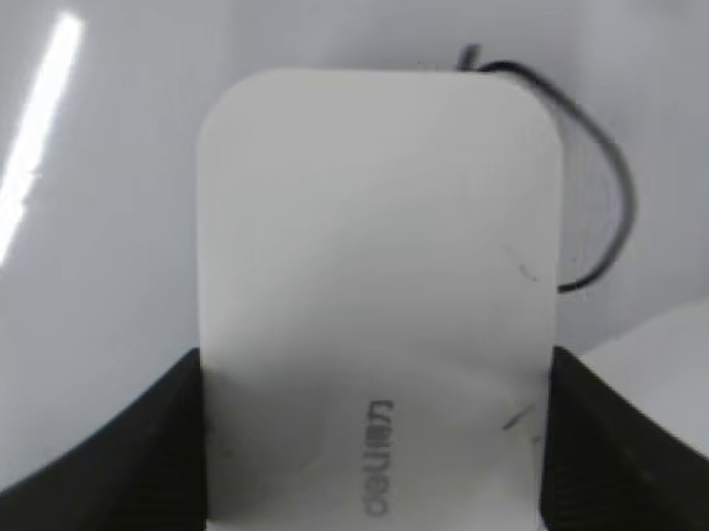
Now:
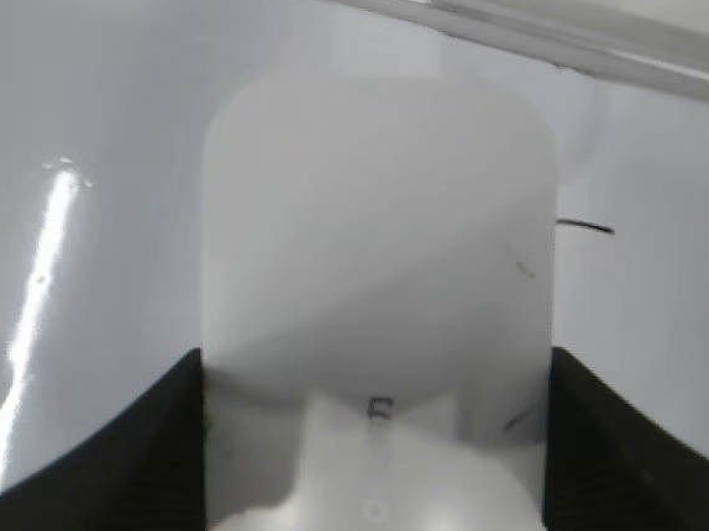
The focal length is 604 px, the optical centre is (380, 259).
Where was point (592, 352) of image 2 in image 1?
out of view
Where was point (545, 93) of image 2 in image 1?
out of view
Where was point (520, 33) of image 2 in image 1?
out of view
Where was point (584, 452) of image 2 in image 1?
on the gripper
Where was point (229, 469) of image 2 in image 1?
moved
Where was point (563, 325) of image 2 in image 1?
out of view
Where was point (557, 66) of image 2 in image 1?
out of view
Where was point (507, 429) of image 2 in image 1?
moved
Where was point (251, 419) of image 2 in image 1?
moved
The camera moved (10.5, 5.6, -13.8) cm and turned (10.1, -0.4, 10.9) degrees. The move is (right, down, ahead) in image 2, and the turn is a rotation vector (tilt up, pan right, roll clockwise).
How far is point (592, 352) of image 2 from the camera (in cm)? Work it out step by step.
Match in image 1: out of view, so can't triangulate
Estimated depth ≈ 26.5 cm
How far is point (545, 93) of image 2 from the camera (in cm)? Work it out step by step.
Match in image 1: out of view, so can't triangulate
Estimated depth ≈ 25.5 cm
